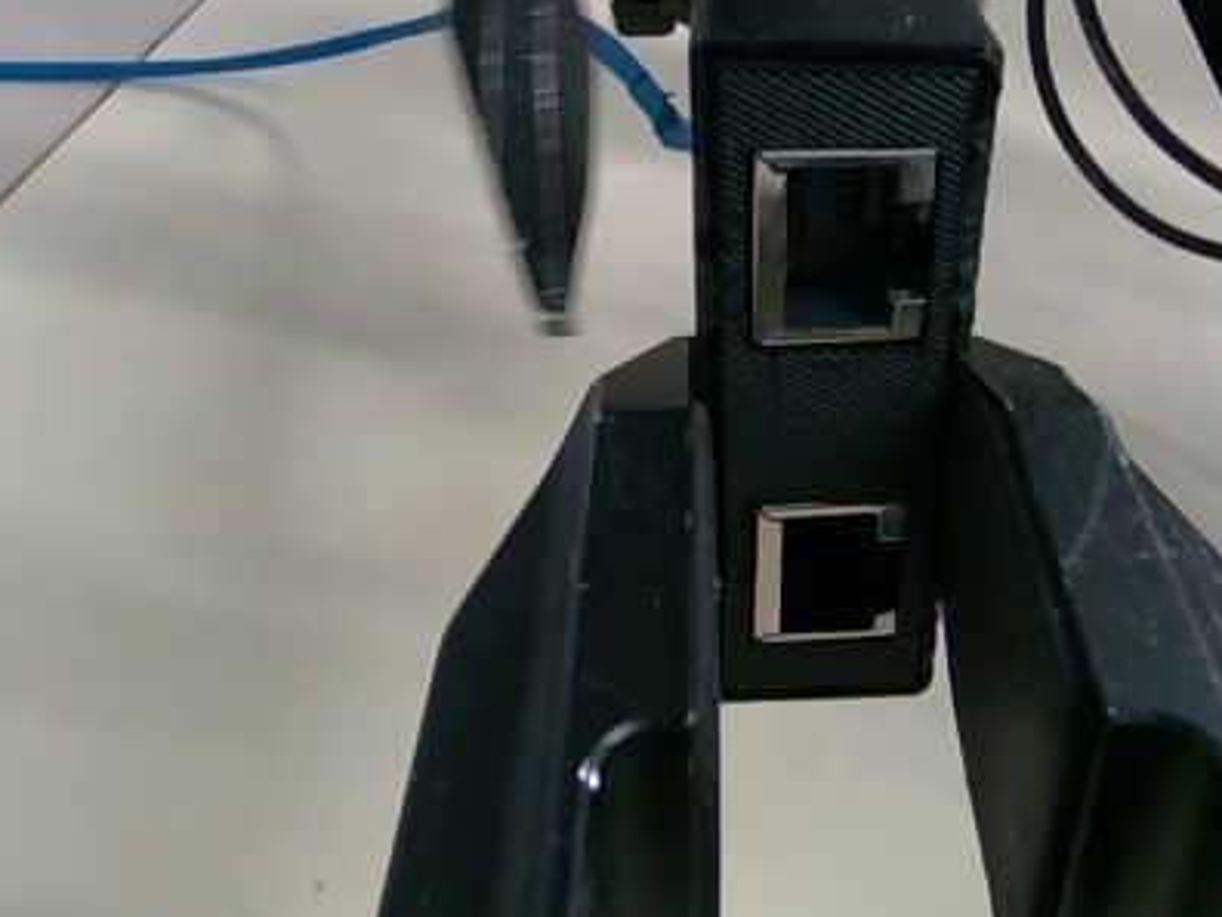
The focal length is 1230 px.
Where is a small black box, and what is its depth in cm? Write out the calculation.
Position in the image: (837, 155)
Edges: (698, 285), (973, 285)
Size in the image = 973 − 698 = 275 px
Real size ≈ 1.9 cm
Distance = focal length × real size ÷ size in the image = 1230 × 1.9 ÷ 275 = 8.5 cm
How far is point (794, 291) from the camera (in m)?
0.08
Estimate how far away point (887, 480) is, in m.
0.09
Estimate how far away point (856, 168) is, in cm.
8.1
